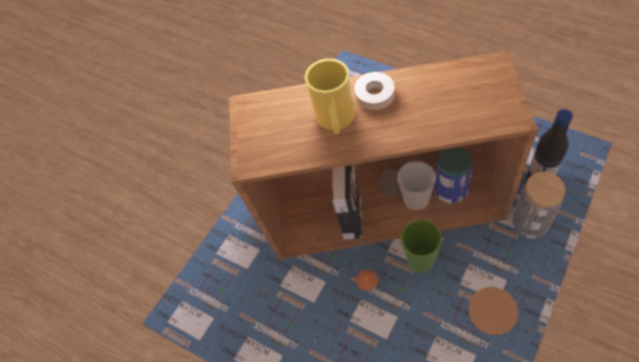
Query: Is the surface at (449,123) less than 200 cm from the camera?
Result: Yes
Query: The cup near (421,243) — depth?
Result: 105.7 cm
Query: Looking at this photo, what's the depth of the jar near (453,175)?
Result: 101.3 cm
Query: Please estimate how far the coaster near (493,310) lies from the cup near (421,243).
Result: 19.7 cm
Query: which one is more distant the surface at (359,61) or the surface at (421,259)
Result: The surface at (359,61)
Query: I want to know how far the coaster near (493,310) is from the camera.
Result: 98.5 cm
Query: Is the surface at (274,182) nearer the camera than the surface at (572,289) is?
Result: Yes
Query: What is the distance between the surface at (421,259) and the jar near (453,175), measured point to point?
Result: 18.4 cm
